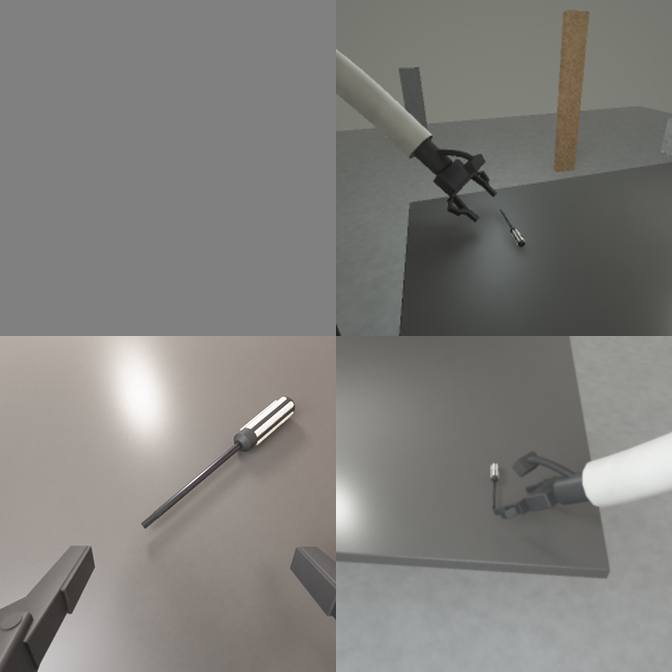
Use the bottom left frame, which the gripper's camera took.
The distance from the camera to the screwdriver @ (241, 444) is 0.136 m.
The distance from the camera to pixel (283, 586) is 0.107 m.
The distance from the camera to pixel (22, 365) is 0.230 m.
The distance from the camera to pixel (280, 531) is 0.119 m.
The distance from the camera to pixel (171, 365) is 0.198 m.
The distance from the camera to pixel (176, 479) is 0.142 m.
